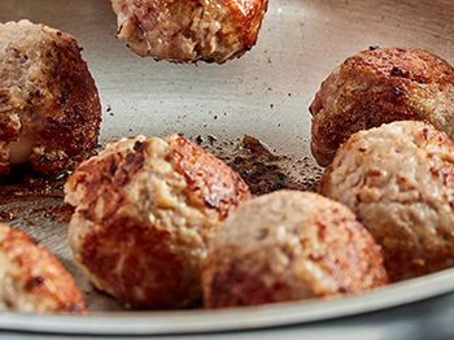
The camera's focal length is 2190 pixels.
| grip width for the meatball at x=149, y=217 (cm) | 4.3 |
| estimated depth of the meatball at x=149, y=217 (cm) | 54.0 |
